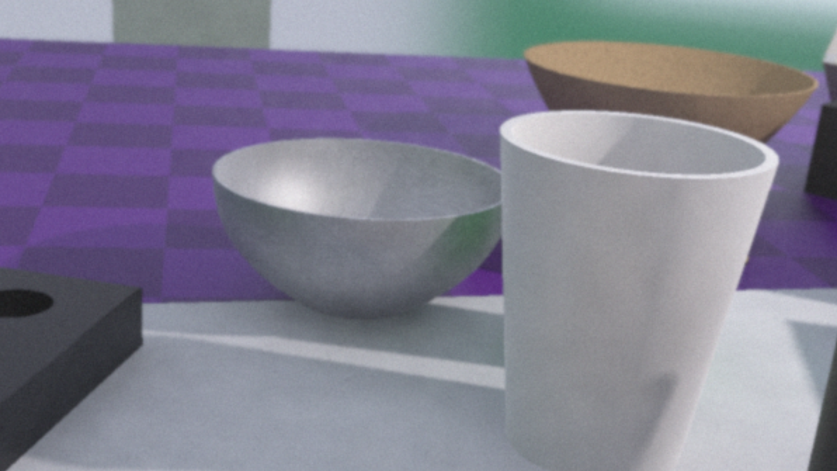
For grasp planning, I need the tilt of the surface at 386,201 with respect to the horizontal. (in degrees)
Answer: 60°
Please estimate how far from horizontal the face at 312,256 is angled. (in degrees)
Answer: 70°
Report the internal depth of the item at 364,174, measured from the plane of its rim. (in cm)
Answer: 4.3 cm
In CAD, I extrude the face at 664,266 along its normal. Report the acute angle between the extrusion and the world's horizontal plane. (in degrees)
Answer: 7°
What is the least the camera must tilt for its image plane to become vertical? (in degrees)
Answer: 18°
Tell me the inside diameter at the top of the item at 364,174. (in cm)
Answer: 10.4 cm
